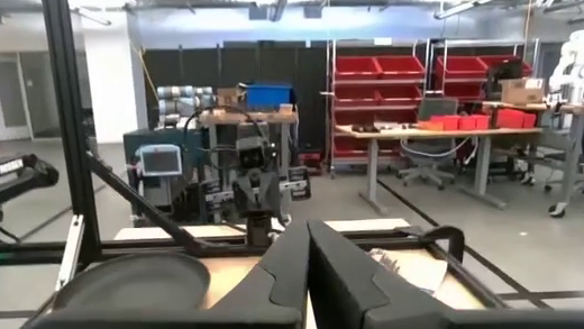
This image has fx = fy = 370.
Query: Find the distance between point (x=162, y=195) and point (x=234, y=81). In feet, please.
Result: 7.6 ft.
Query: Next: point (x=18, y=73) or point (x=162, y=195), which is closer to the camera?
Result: Point (x=162, y=195).
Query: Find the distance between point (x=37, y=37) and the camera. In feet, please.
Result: 13.9 ft.
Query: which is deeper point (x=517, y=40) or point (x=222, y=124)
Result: Point (x=517, y=40).
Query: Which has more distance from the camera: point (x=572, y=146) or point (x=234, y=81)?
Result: Point (x=234, y=81).
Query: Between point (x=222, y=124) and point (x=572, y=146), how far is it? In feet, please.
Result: 9.8 ft.
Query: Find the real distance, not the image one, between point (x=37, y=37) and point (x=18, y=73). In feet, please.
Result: 1.6 ft.
